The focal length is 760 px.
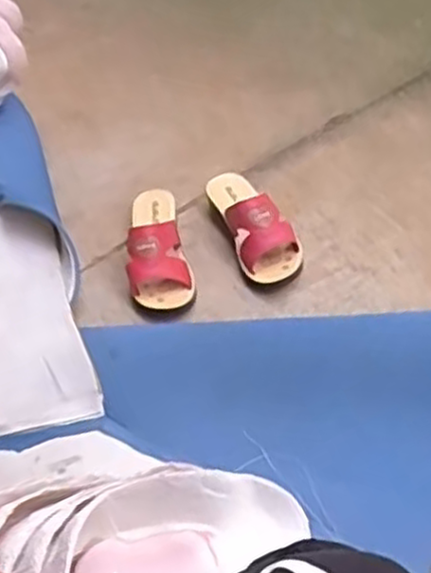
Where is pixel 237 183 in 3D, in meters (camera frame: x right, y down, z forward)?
(0.033, -0.150, 1.145)

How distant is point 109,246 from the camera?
3.754 ft

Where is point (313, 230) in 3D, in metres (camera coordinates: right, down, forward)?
(0.140, -0.079, 1.101)

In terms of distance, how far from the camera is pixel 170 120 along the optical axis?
129.9 cm

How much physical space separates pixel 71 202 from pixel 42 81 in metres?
0.377

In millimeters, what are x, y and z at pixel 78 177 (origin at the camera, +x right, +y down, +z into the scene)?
(-220, -173, 1244)

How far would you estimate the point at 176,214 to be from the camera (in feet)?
3.740

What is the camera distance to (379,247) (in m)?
1.066

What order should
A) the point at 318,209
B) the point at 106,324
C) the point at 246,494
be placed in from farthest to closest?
the point at 318,209
the point at 106,324
the point at 246,494

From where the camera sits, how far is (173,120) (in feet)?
4.265

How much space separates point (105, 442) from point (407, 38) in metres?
0.986

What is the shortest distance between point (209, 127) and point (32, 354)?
512 mm

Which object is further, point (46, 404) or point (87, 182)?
point (87, 182)

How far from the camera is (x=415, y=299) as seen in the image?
1000 millimetres

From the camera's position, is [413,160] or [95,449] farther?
[413,160]

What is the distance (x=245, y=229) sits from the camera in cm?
104.1

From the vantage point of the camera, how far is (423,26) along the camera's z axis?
1.487 meters

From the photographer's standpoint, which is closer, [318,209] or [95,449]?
[95,449]

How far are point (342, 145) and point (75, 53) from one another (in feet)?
1.910

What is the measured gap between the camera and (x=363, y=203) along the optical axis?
1136 millimetres

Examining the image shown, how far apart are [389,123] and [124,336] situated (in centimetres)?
59.7

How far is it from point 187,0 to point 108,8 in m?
0.160

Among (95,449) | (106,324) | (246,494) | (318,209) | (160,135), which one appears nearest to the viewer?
(246,494)
